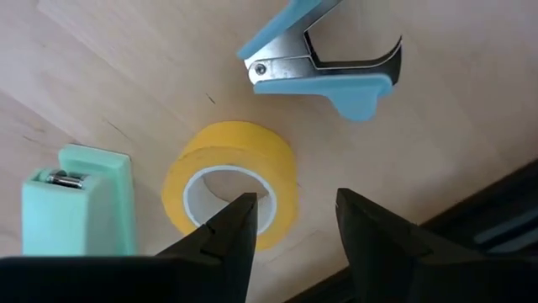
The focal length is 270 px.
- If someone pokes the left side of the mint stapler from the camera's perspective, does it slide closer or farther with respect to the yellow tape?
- Closer.
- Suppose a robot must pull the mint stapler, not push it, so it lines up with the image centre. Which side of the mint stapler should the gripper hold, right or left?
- Right.
